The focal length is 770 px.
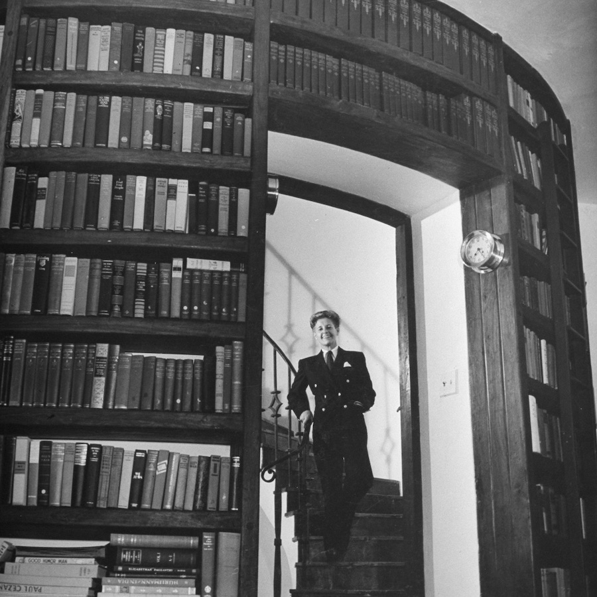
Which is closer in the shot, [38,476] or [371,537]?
[38,476]

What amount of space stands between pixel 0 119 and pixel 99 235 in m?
0.50

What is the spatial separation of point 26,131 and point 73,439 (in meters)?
1.00

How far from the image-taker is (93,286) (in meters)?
2.38

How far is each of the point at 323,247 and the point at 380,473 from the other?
1202 millimetres

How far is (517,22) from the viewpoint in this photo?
11.1 ft

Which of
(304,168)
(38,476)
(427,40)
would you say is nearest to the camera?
(38,476)

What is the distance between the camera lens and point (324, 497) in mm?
3672

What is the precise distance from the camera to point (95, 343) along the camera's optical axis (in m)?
2.39

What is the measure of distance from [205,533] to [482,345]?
1.55 metres

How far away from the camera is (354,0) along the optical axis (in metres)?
2.88

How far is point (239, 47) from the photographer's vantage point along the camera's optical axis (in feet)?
8.69

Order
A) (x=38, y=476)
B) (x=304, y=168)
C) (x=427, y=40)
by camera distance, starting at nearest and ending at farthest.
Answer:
(x=38, y=476)
(x=427, y=40)
(x=304, y=168)

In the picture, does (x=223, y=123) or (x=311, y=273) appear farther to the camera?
(x=311, y=273)

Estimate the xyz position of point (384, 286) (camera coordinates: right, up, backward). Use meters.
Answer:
(0.44, 0.06, -3.96)

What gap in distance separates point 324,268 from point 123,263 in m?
1.87

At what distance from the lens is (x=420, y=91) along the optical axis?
9.98ft

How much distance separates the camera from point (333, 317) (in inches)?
157

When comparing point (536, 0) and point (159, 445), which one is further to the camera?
point (536, 0)

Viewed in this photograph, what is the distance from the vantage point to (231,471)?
7.50ft

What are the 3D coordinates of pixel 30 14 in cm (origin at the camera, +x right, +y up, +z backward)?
(-91, 96, -260)

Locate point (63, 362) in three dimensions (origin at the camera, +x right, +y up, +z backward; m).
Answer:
(-0.71, -0.19, -2.31)

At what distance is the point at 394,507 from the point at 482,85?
202cm
